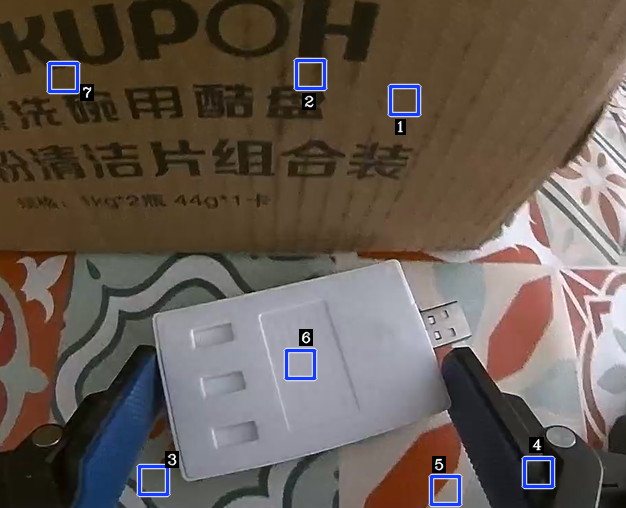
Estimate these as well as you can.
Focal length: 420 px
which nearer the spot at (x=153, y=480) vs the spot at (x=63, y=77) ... the spot at (x=63, y=77)
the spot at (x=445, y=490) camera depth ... 11.2 cm
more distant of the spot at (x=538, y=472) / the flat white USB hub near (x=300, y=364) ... the flat white USB hub near (x=300, y=364)
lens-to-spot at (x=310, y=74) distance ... 6.9 cm
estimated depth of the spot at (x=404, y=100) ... 7.5 cm
